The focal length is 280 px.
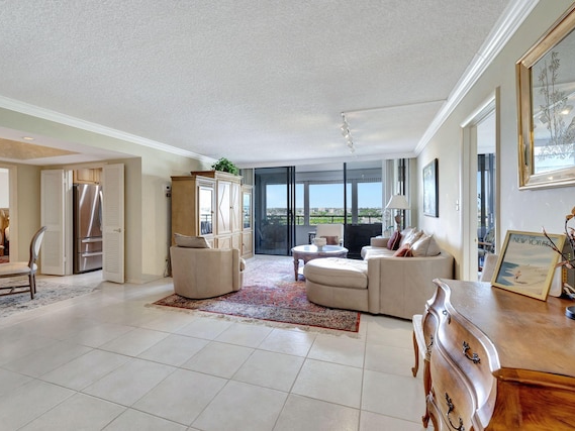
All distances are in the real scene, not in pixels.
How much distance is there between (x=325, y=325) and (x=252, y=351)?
2.95 ft

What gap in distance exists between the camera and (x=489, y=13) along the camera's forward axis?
5.76 feet

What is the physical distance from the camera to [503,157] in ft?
6.44

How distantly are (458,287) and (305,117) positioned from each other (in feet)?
9.34

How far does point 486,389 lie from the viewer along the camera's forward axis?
802 mm

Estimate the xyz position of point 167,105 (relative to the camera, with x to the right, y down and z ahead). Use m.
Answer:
(-1.39, -1.26, 3.16)

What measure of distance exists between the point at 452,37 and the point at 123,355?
141 inches

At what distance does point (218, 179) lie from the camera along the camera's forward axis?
571cm

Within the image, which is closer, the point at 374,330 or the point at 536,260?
the point at 536,260

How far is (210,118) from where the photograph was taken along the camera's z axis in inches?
143

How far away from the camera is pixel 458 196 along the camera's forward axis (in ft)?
10.0

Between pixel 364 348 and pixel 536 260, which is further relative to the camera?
pixel 364 348

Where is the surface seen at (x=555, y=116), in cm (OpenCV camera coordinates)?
(128, -47, 138)

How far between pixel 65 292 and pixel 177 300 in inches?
77.1

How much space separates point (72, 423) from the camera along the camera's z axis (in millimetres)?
1603

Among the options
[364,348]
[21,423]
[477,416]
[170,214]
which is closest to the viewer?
[477,416]

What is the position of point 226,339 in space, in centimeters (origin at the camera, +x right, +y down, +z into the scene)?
(-59, 120, 268)

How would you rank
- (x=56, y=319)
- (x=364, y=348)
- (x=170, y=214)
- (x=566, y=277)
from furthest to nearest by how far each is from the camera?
(x=170, y=214) > (x=56, y=319) > (x=364, y=348) > (x=566, y=277)

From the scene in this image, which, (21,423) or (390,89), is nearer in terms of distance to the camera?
(21,423)

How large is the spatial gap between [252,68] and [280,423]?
2.59 metres

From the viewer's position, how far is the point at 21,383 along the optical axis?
1972mm

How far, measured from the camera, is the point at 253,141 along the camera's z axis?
492 cm

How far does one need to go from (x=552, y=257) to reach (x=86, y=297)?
5.02m
